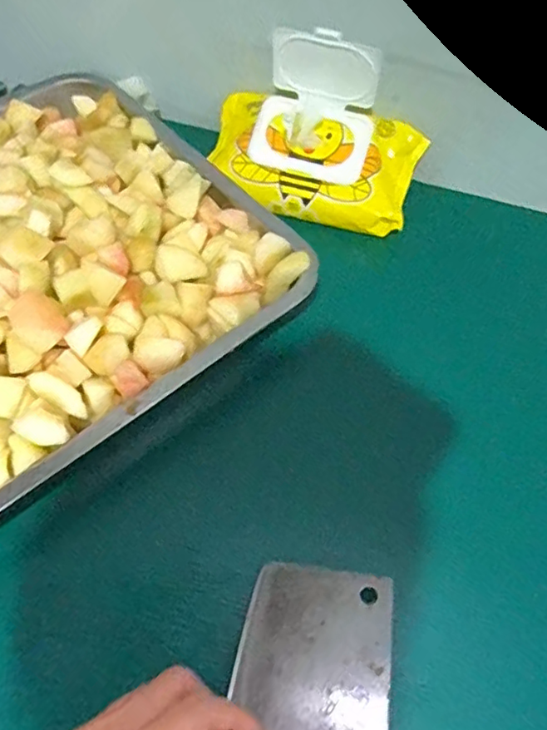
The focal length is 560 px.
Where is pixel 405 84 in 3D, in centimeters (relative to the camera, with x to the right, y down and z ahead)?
(10.9, -23.3, 46.9)

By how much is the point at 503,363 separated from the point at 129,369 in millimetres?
308

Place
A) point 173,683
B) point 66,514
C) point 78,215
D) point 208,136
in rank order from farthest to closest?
1. point 208,136
2. point 78,215
3. point 66,514
4. point 173,683

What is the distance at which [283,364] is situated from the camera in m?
0.45

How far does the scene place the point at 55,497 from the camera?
0.37 metres

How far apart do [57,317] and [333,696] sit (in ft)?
0.91

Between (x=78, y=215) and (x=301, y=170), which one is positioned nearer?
(x=78, y=215)

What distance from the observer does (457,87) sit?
47.5cm

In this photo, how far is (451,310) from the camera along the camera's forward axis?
48.1cm

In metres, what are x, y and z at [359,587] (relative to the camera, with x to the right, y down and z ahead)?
(0.050, 0.128, 0.325)

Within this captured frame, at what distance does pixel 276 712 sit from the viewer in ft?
0.95

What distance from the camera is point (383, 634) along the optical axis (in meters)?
0.31

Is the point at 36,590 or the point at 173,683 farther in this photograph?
the point at 36,590

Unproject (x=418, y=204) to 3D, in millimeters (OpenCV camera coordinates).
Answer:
(126, -140, 492)

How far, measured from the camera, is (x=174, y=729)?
23.6 centimetres

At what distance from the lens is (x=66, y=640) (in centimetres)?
37.5

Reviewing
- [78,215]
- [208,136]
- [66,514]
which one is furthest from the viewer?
[208,136]

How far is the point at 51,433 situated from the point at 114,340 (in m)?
0.07

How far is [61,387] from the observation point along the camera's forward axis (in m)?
0.35

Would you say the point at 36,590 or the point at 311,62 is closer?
the point at 36,590

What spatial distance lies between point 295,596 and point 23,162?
35.9cm

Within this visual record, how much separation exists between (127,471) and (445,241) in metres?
0.32

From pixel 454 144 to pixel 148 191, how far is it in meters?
0.27
